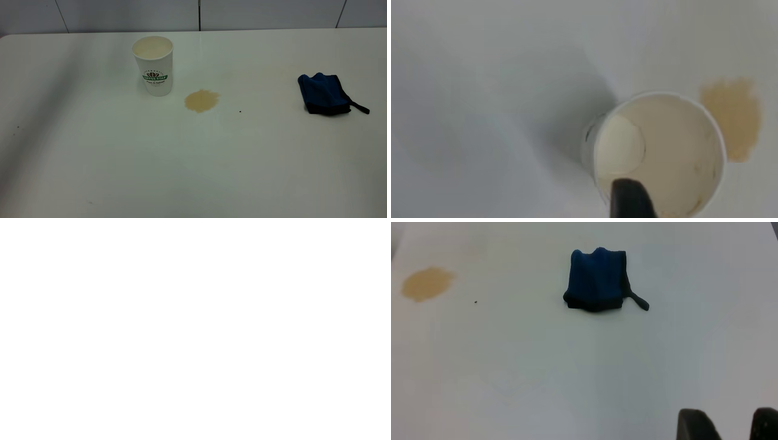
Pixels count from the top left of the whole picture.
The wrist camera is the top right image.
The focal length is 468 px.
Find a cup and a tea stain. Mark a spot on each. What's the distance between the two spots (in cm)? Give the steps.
Cup: pixel (659, 154), depth: about 37.6 cm
Tea stain: pixel (733, 117), depth: about 43.7 cm
Difference in the image plane: about 8.9 cm
Depth difference = 43.7 - 37.6 = 6.1 cm
Straight-line distance = sqrt(difference in the image plane^2 + depth difference^2) = sqrt(8.9^2 + 6.1^2) = 10.8 cm
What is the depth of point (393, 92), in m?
0.393
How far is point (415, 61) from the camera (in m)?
0.396
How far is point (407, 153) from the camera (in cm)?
39.5
